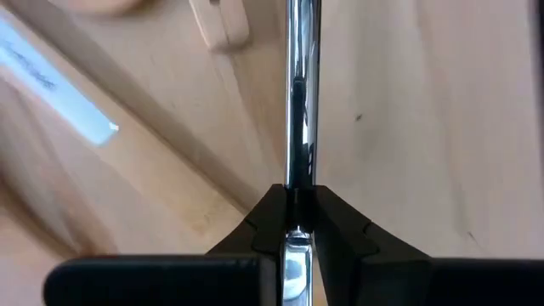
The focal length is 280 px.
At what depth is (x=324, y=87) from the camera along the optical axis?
0.124 m

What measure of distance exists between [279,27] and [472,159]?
0.116m

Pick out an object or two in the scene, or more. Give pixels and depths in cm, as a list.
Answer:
- silver utensil [299,101]: 9.8 cm

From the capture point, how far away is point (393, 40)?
0.402 ft

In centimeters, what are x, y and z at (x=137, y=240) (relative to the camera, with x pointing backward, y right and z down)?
(-13.0, -6.5, 4.0)

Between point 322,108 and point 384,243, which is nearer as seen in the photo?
point 384,243

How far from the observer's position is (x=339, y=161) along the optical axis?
5.20 inches

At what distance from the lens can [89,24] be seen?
0.355 ft

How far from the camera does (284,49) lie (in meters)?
0.118

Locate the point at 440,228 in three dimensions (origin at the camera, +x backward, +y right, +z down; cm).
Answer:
(-14.6, 8.9, 3.9)

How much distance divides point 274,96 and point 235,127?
0.022 meters

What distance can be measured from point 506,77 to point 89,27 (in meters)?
0.188

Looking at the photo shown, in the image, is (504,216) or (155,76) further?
(504,216)

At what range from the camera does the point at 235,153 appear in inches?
4.96

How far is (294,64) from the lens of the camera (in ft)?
0.329

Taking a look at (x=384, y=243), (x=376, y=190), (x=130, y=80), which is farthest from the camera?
(x=376, y=190)

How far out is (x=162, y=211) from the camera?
127 mm

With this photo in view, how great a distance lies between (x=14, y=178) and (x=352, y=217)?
142mm
